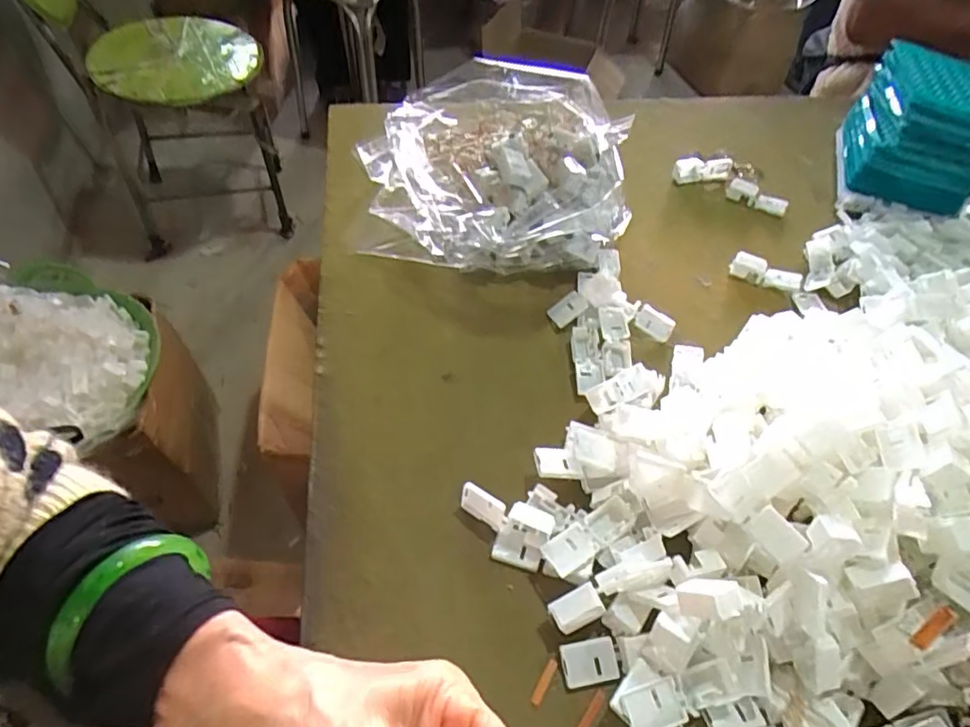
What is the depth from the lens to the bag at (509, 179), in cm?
47.8
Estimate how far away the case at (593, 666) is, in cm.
28.8
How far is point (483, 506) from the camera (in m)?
0.33
